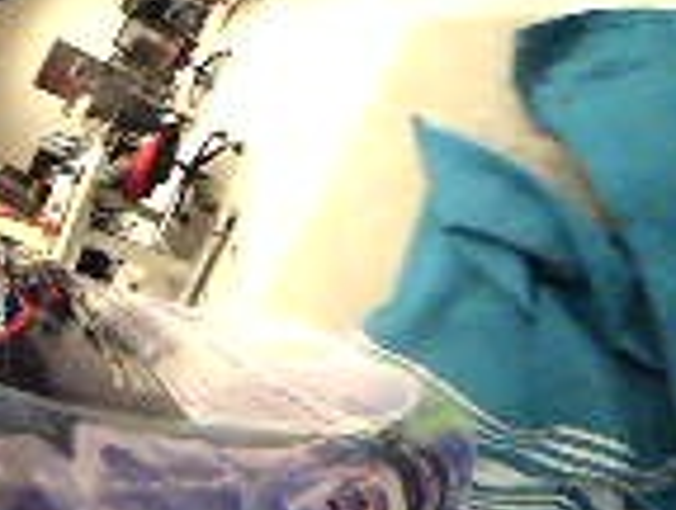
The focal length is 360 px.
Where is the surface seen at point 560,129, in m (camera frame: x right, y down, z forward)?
(0.139, -0.075, 0.195)

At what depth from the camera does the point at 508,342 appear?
18.6 centimetres

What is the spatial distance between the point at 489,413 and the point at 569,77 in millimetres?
218

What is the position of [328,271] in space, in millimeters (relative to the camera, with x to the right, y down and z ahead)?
(-9, 16, 342)

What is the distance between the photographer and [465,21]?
31.8 centimetres

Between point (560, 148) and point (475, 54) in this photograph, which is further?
point (475, 54)

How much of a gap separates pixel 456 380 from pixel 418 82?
0.282m

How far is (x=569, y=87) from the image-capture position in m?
0.199

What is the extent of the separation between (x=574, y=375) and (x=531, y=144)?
0.524ft

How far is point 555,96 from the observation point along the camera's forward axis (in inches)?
8.02

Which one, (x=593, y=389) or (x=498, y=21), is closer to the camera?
(x=593, y=389)

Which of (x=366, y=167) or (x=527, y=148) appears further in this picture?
(x=366, y=167)

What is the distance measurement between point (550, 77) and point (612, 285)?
0.150 meters

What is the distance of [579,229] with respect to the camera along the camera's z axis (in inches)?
6.52

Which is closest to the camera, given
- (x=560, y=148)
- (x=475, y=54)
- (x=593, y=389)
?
(x=593, y=389)

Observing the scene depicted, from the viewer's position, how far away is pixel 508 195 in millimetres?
190

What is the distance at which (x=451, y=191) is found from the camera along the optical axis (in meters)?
0.211

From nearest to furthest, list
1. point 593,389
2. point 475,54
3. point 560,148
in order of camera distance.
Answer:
point 593,389
point 560,148
point 475,54

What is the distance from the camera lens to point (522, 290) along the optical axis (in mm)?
187

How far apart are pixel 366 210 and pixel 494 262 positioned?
0.152 meters

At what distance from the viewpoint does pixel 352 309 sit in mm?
308

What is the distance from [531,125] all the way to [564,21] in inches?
3.60

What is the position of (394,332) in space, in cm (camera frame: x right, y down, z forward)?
(3.6, 4.9, 22.2)
